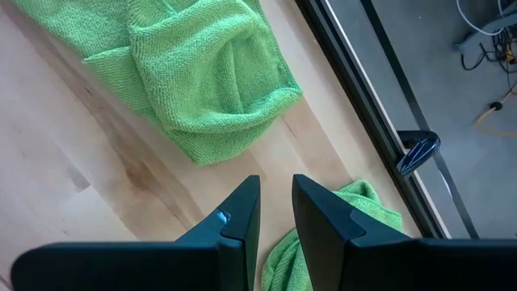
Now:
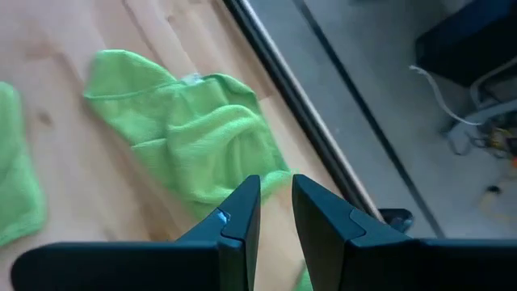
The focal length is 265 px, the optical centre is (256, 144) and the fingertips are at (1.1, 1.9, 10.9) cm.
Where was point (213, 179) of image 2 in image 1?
[200, 100]
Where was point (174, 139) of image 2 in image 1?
[141, 46]
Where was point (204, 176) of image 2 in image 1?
[189, 97]
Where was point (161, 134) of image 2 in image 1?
[123, 40]
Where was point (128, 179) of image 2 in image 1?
[87, 105]
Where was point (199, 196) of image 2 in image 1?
[183, 123]
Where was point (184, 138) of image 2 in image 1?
[156, 45]
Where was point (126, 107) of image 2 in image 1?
[65, 1]
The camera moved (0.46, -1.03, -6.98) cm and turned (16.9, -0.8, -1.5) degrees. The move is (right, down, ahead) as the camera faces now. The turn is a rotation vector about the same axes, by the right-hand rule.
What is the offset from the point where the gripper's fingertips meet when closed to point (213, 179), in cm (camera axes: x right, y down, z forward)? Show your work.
Match in image 1: (200, 100)
Lens distortion: small
With the camera's turn undone = (200, 100) rotated by (-16.9, 0.8, 1.5) degrees = (204, 177)
Disparity in x = 204 - 213 = -9 px, too small to triangulate
Estimated depth: about 29.7 cm
Right of the camera = (x - centre x) * depth / focal length = (213 - 256) * 29.7 / 265 = -4.8 cm
Down from the camera = (y - centre y) * depth / focal length = (179 - 144) * 29.7 / 265 = 3.9 cm
From the fingertips = (right, down, depth) - fingertips = (-4.8, 3.9, 29.7) - (1.1, 1.9, 10.9) = (-5.9, 2.0, 18.8) cm
Would the fingertips close on that exact spot? no
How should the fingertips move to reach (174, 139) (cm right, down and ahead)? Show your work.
Match in image 1: (141, 46)
Lens distortion: small
With the camera's turn undone = (141, 46) rotated by (-16.9, 0.8, 1.5) degrees = (154, 126)
Disparity in x = 154 - 174 = -20 px
Pixels from centre = 154 - 256 = -102 px
Depth = (focal length * move right - pixels from centre * move ahead) / disparity = (265 * 0.46 - (-102) * (-6.98)) / (-20) = (121.9 - 711.96) / (-20) = -590.06 / (-20) = 29.5 cm
Right of the camera: about -9.3 cm
Down from the camera: about -0.6 cm
From the fingertips = (right, down, depth) - fingertips = (-9.3, -0.6, 29.5) - (1.1, 1.9, 10.9) = (-10.4, -2.5, 18.6) cm
Would the fingertips close on that exact spot? no
